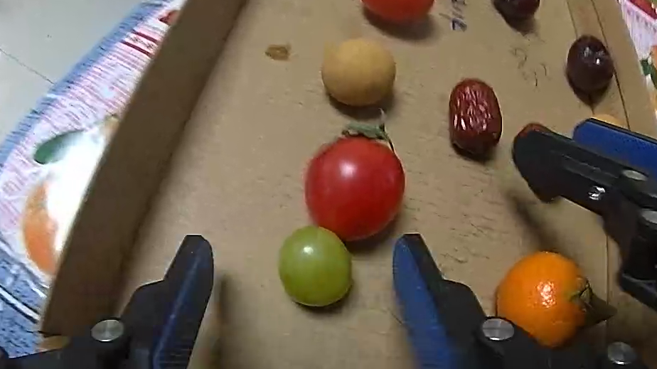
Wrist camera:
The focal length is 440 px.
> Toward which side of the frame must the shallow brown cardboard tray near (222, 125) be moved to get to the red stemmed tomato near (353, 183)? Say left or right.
right
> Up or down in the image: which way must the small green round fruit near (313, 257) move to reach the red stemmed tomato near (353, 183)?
up
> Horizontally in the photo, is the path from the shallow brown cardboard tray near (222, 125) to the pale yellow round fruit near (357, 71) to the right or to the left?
right
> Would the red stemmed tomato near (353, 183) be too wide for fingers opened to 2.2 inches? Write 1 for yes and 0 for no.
0
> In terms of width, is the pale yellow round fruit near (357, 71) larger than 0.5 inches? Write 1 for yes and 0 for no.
1
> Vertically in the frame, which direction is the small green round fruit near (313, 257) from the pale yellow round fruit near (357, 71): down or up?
down
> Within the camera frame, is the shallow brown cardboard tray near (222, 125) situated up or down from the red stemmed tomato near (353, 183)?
up
